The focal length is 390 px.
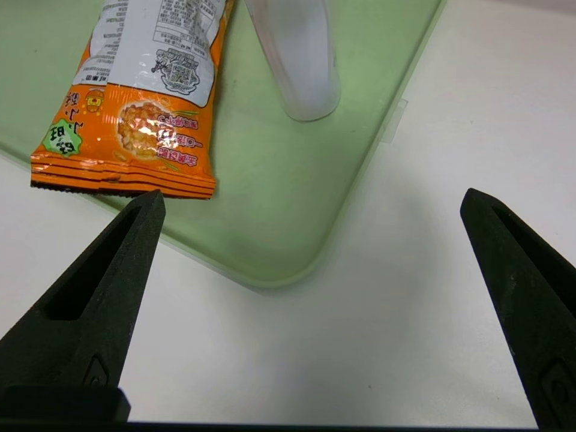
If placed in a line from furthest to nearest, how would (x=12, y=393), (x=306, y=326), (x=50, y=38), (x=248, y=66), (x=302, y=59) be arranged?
(x=50, y=38) → (x=248, y=66) → (x=306, y=326) → (x=302, y=59) → (x=12, y=393)

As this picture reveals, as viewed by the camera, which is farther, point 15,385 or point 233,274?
point 233,274

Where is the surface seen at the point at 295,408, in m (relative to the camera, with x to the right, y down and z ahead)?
(0.004, 0.099, 0.200)

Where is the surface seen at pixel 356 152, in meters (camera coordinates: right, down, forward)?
(0.040, -0.038, 0.233)

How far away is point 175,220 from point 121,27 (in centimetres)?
11.9

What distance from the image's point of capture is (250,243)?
0.750 feet

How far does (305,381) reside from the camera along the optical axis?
0.203 m

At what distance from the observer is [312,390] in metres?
0.201

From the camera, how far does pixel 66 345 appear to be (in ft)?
0.214

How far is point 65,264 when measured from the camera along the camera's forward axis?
251 mm

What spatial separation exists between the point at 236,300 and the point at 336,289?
0.058 meters

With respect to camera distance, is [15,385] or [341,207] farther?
[341,207]

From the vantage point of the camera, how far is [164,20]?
224 mm

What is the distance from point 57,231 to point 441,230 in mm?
245

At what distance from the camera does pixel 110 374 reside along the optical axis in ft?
0.260

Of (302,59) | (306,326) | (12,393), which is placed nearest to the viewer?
(12,393)

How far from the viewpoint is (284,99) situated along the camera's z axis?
0.226m

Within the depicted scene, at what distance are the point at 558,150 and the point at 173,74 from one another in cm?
21.8

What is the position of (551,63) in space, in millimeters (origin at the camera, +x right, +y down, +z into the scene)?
(153, -89, 230)

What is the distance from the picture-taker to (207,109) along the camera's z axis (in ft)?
0.776

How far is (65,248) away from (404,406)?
0.227 meters

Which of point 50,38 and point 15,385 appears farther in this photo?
point 50,38

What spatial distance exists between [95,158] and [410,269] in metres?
0.189
